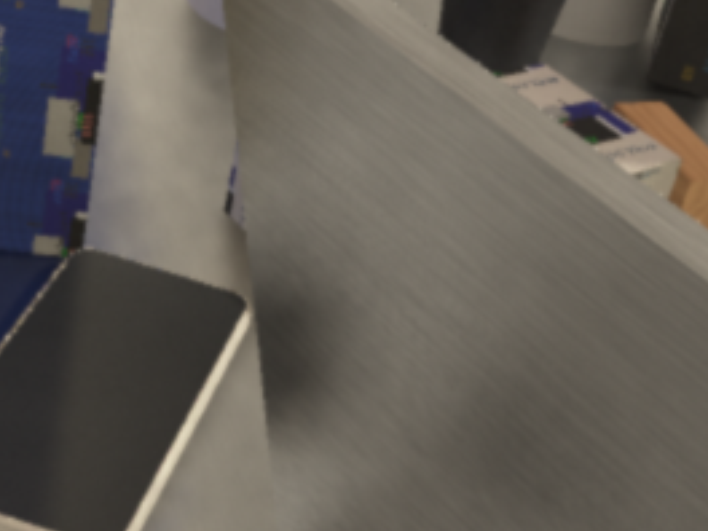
Q1. Could you estimate how far point x=575, y=194 is from the camera?
A1. Approx. 24.7 cm.

Q2. Work out how far point x=146, y=323 is from the camera's viewpoint.
A2. Approx. 53.6 cm.

Q3. Find how much deeper point x=266, y=384 is than point x=398, y=347 in this image.
A3. Approx. 7.3 cm.

Q4. Estimate the distance between the camera and the phone seen at x=81, y=408.
A4. Approx. 49.3 cm.

Q5. Please estimate how far point x=266, y=384 lies from the phone seen at x=81, y=408.
A5. Approx. 11.6 cm.

Q6. Point x=146, y=323 from point x=398, y=347, distance?
A6. Approx. 22.7 cm.

Q7. Please determine how far apart point x=223, y=395 and point x=379, y=288 are.
A7. Approx. 21.6 cm.

Q8. Which one is closer up, point x=631, y=130 or point x=223, y=395?
A8. Point x=223, y=395.

